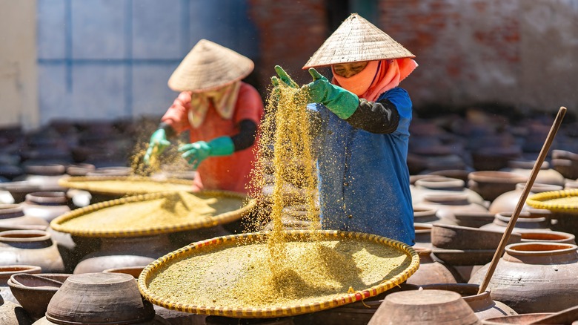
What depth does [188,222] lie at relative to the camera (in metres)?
4.61

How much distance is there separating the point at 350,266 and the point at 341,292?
10.1 inches

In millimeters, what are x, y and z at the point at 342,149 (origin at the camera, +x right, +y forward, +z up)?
(229, 3701, 55)

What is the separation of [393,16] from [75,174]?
463cm

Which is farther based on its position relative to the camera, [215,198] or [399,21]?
[399,21]

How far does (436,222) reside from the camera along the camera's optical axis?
17.4 ft

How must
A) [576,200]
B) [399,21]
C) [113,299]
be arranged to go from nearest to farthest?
[113,299] < [576,200] < [399,21]

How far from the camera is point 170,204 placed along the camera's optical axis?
503 cm

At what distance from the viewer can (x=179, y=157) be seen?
29.0 feet

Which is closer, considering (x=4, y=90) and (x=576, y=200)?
(x=576, y=200)

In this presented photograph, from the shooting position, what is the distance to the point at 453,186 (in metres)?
6.44

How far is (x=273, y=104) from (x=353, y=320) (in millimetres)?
981

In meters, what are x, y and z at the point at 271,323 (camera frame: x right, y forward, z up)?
(-0.06, 3.01, -0.56)

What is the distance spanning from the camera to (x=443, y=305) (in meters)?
2.67

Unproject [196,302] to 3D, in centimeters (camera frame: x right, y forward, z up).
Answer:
(-33, 309, -50)

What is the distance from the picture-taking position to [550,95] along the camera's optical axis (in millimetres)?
12023

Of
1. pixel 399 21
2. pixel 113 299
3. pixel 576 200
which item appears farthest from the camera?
pixel 399 21

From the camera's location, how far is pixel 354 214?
3699 mm

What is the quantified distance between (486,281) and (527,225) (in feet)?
5.69

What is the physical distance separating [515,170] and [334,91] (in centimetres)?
556

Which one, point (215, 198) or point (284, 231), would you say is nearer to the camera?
point (284, 231)

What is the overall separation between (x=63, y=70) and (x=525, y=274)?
32.5 ft

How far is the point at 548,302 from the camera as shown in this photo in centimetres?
369
